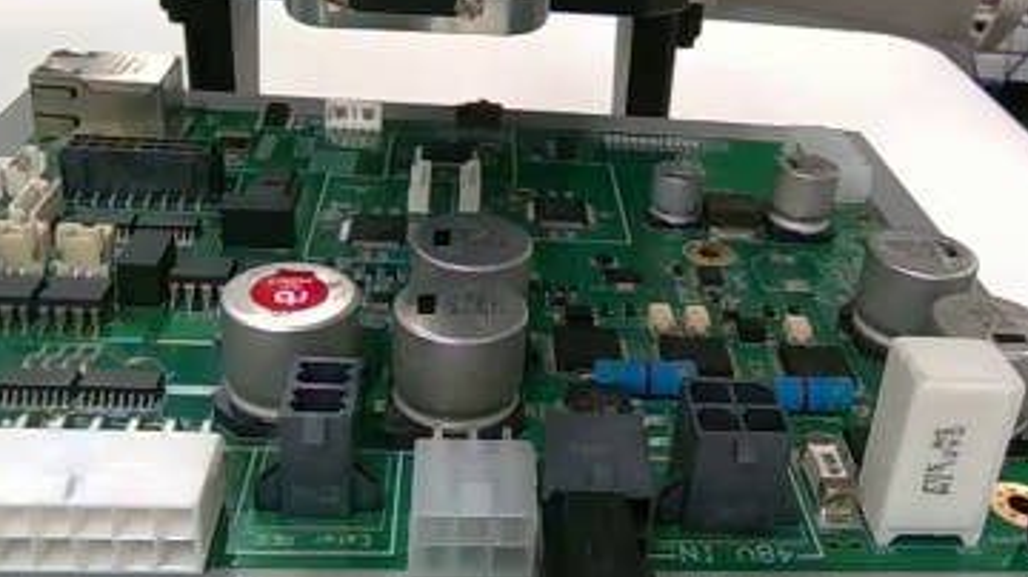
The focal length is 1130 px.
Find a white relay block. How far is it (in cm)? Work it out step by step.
Position in the image: (943, 427)
Edges: (918, 533), (963, 341)
Size in the image = sqrt((963 - 918)**2 + (533 - 341)**2) = 197 px
Physical size ~ 2.4 cm
Distance from the camera = focal length * physical size / size in the image = 1130 * 2.4 / 197 = 13.8 cm
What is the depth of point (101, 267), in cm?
17.6
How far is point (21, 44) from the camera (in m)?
0.662
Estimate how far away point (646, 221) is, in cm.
21.3
